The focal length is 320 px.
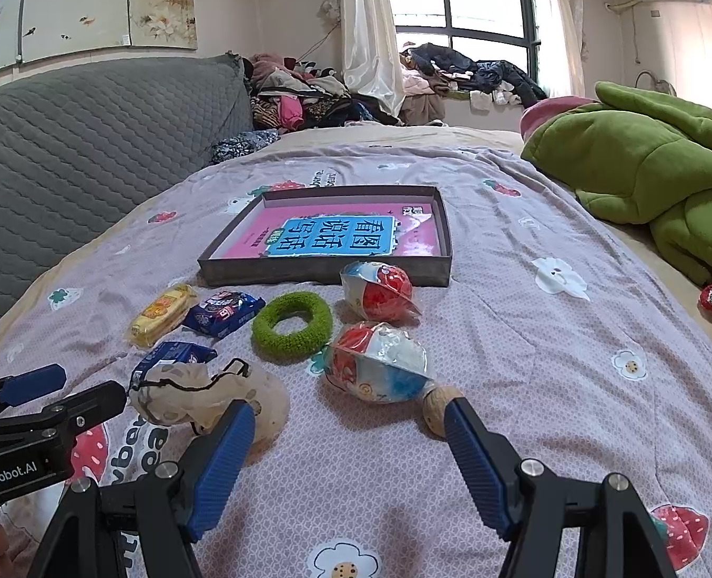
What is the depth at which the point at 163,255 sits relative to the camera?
0.452 metres

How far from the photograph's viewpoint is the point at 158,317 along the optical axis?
28.8 cm

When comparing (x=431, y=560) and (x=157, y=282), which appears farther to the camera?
(x=157, y=282)

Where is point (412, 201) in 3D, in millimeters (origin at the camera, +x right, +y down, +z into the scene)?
(90, -143, 507)

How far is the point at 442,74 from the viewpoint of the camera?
7.582ft

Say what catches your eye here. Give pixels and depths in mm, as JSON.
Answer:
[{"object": "drawstring pouch", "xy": [197, 399], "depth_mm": 152}]

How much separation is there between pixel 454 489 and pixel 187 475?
140 mm

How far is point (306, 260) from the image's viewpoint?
0.345 metres

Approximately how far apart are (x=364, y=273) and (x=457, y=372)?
11.1 centimetres

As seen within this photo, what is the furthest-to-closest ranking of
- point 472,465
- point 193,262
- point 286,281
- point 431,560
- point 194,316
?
point 193,262, point 286,281, point 194,316, point 431,560, point 472,465

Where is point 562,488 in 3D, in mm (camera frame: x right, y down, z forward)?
(53, 49, 57)

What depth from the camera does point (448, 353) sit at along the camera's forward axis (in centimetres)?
24.2

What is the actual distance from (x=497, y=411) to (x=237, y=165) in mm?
1012

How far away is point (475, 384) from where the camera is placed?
213 mm

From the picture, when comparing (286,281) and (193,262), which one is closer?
(286,281)

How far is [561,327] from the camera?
0.252 metres

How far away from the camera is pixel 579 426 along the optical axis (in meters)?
0.161

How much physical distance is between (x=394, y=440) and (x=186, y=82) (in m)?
1.538
